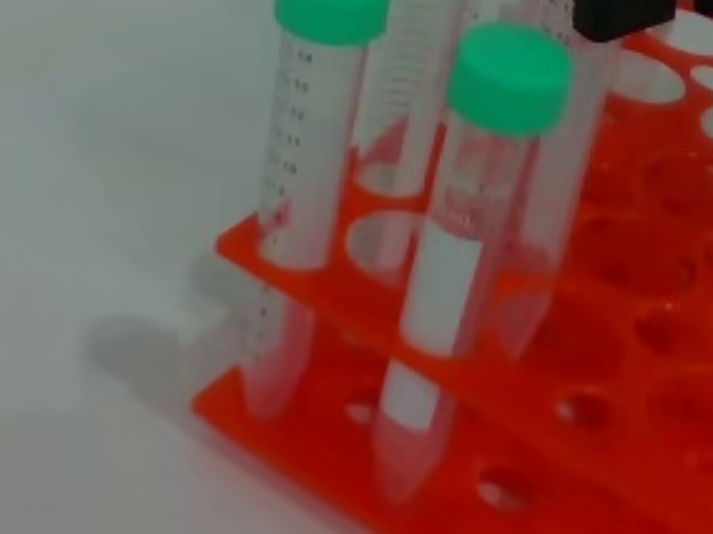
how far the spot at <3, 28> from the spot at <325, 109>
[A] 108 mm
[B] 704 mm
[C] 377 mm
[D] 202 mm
[D]
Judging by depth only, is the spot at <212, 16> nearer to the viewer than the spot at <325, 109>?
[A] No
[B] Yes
[A]
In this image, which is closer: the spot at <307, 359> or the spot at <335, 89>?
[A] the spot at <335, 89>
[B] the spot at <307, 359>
[A]
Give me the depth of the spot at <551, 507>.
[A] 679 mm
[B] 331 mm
[B]
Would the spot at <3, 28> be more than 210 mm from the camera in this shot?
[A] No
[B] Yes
[B]
